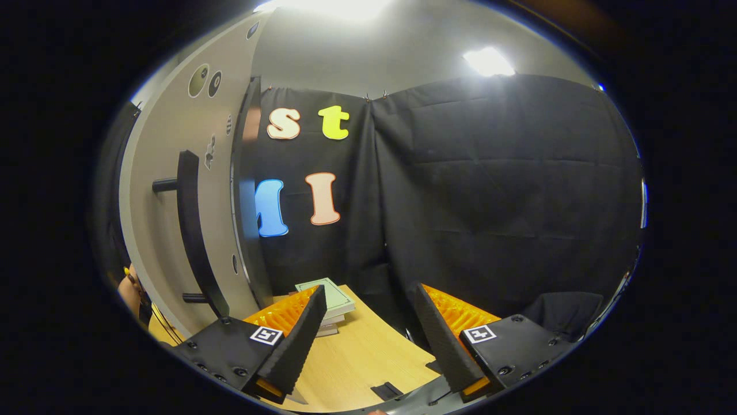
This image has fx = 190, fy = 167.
Compute the depth difference, point (513, 270) minus point (236, 116). Round it.

0.26m

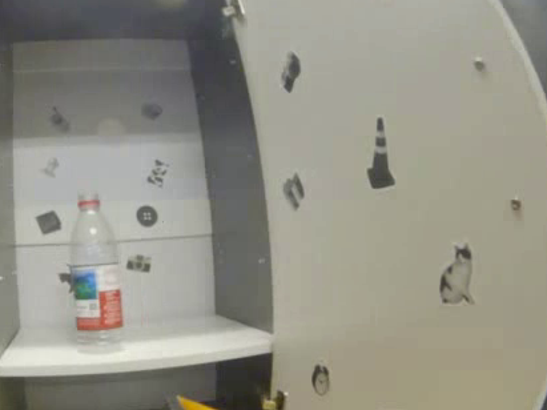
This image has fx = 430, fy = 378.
Compute the depth difference, point (298, 7) minus point (390, 282). Round it.

0.08m

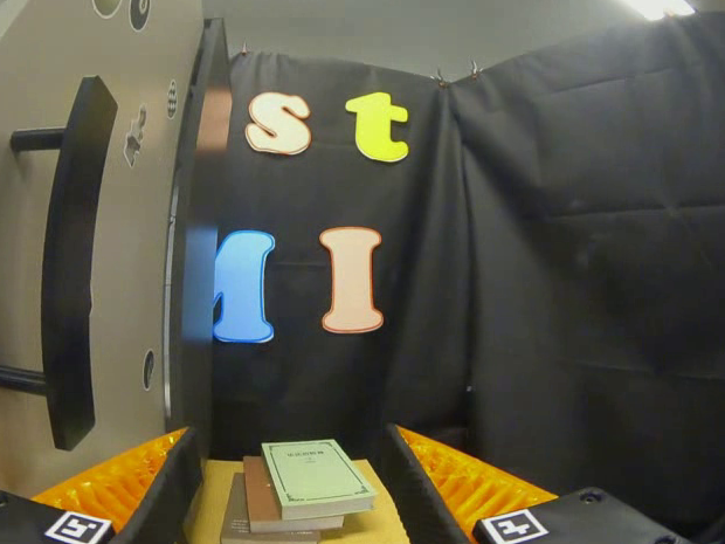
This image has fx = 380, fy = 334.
Compute the depth difference, point (354, 26) minus point (540, 325). Round it.

0.31m

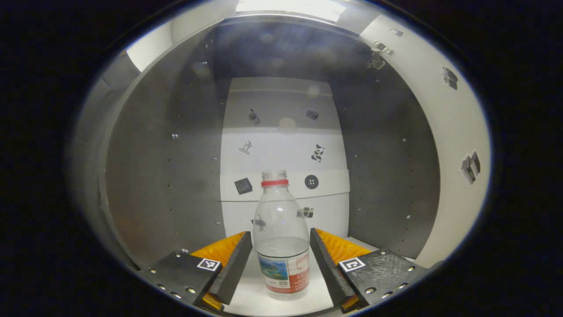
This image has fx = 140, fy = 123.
Compute the depth difference, point (316, 90) minus point (286, 237). Round it.

0.33m

